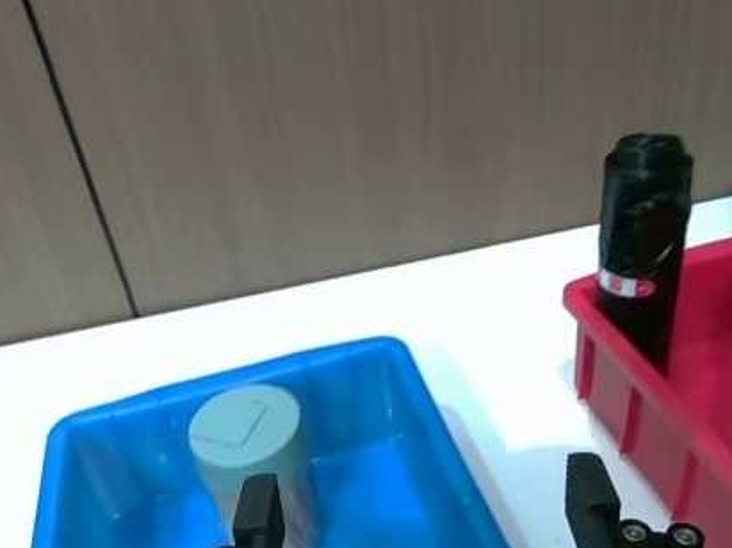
How far is the point at 278,445 from me, looking through this camera?
[A] 30cm [B] 12cm [C] 47cm [D] 19cm

A

i need the depth for the point at 693,73
[A] 54cm [B] 38cm

A

How far off is the point at 693,73 from the point at 278,445?
[A] 21cm [B] 94cm [C] 44cm

C

Could you check if the point at 494,82 is closer to the camera than 20cm?
[A] Yes [B] No

B

dist the point at 369,331 to the point at 159,520?
[A] 19cm [B] 39cm [C] 27cm [D] 14cm

A

which one is more distant the point at 369,331 or the point at 344,436
[A] the point at 344,436 [B] the point at 369,331

B

